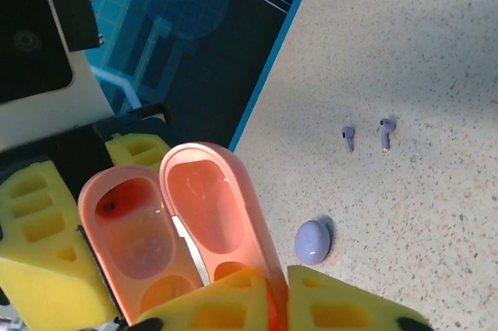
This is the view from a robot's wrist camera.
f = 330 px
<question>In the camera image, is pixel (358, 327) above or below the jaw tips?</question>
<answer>Pixel (358, 327) appears below the jaw tips in the camera image.</answer>
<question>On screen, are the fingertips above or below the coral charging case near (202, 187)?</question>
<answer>The fingertips appear below the coral charging case near (202, 187) in the shot.</answer>
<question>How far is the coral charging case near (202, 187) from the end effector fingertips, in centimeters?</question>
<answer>About 3.4 cm straight-line.</answer>
